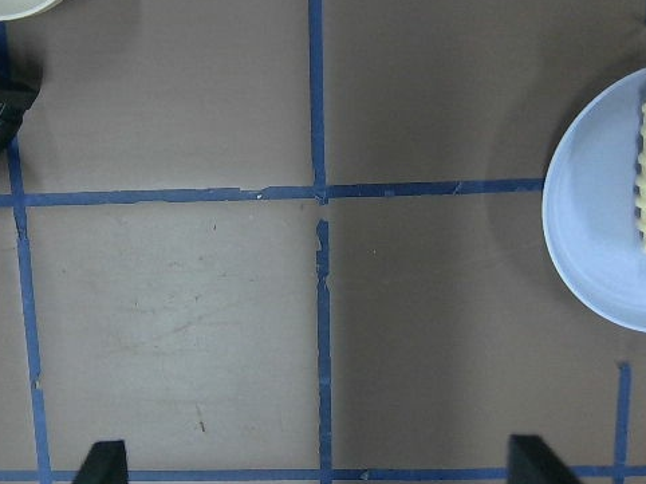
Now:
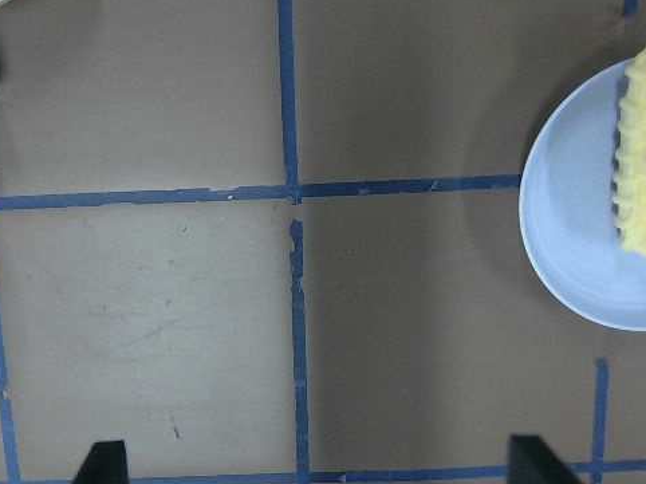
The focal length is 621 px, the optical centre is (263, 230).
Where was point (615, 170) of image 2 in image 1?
[638, 174]
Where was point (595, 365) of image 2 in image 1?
[618, 368]
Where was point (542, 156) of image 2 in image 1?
[565, 160]
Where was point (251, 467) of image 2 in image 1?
[274, 462]
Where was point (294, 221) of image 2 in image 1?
[321, 221]
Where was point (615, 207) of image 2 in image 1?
[638, 210]
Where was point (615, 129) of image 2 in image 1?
[638, 133]
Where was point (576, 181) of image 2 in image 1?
[599, 185]
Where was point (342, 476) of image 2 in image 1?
[364, 474]
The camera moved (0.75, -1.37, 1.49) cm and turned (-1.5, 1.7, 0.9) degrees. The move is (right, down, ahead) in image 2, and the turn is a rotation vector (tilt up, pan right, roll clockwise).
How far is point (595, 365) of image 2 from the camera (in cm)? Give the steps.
In image 1: (618, 368)
Lens distortion: small
Corrected for the turn = (618, 368) rotated by (1.5, -1.7, -0.9) degrees = (594, 344)
Disparity in y = 344 - 365 = -21 px
Pixels from centre = 344 - 230 = 114 px
Depth = (focal length * move down - pixels from centre * move ahead) / disparity = (621 * (-1.37) - 114 * 1.49) / (-21) = (-850.77 - 169.86) / (-21) = -1020.63 / (-21) = 48.6 cm
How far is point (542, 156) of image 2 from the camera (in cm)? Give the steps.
In image 1: (565, 160)
Lens distortion: small
Corrected for the turn = (565, 160) rotated by (1.5, -1.7, -0.9) degrees = (542, 140)
Disparity in y = 140 - 156 = -16 px
Pixels from centre = 140 - 230 = -90 px
Depth = (focal length * move down - pixels from centre * move ahead) / disparity = (621 * (-1.37) - (-90) * 1.49) / (-16) = (-850.77 - (-134.1)) / (-16) = -716.67 / (-16) = 44.8 cm
